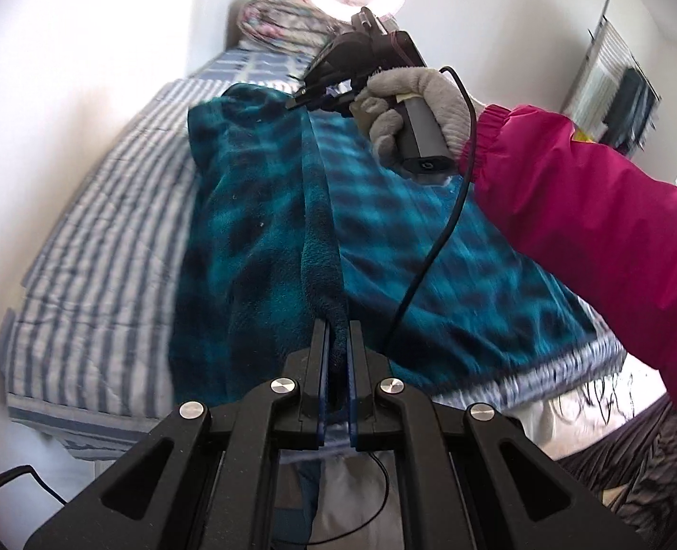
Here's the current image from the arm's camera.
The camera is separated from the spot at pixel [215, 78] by 63 cm.
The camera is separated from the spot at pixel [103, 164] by 29 cm.
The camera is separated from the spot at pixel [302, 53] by 106 cm.
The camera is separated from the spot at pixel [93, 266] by 21 cm.
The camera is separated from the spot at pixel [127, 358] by 18 cm.
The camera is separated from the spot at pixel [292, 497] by 38 cm.
